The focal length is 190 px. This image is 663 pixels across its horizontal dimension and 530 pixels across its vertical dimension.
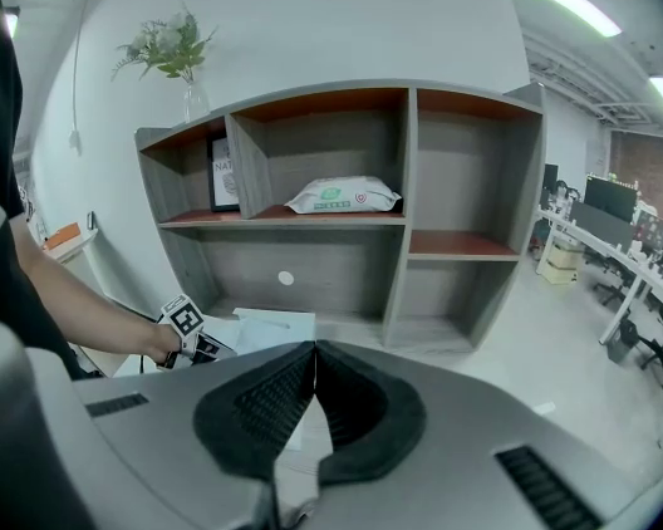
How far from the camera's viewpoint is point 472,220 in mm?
396

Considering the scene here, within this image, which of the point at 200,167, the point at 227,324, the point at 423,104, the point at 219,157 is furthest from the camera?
the point at 227,324

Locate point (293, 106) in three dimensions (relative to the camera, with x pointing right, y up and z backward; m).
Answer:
(-0.063, 0.280, -0.265)

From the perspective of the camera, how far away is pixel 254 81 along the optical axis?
0.298 meters

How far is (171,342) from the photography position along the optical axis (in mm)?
292

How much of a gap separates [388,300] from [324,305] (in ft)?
0.732

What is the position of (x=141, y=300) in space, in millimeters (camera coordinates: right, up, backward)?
(-1260, -278, -923)

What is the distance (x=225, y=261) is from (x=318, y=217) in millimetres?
433

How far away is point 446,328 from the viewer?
20.38 inches

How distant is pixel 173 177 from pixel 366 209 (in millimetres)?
557

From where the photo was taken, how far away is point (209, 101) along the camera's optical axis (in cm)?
32.3

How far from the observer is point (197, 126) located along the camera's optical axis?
0.263m

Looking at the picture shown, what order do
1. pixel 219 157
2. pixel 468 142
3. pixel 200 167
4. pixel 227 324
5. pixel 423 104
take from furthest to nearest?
1. pixel 227 324
2. pixel 200 167
3. pixel 219 157
4. pixel 468 142
5. pixel 423 104

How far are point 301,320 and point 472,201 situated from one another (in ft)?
1.679

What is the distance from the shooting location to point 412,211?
11.53 inches

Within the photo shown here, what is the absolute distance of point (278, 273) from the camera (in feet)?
1.874

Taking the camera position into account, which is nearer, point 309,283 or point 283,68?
point 283,68

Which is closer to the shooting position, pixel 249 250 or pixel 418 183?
pixel 418 183

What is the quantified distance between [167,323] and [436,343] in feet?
2.119

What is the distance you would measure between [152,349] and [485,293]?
746mm

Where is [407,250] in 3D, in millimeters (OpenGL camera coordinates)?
(134, 24, -327)

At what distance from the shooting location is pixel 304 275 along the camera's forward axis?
559 millimetres
